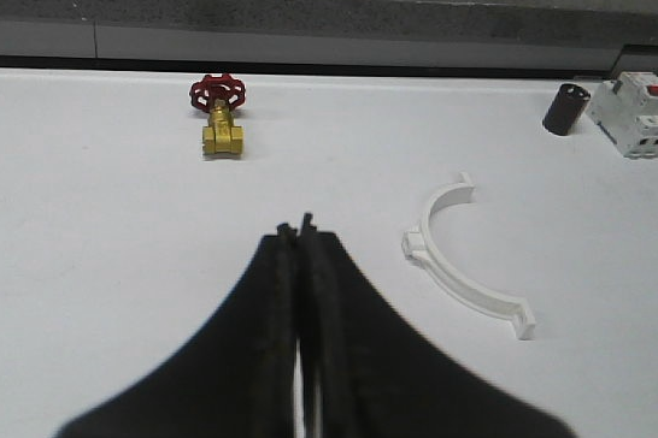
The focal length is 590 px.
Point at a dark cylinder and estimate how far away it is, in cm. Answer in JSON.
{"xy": [571, 100], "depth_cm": 58.5}
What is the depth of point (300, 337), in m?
0.115
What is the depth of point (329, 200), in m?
0.499
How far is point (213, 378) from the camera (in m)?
0.069
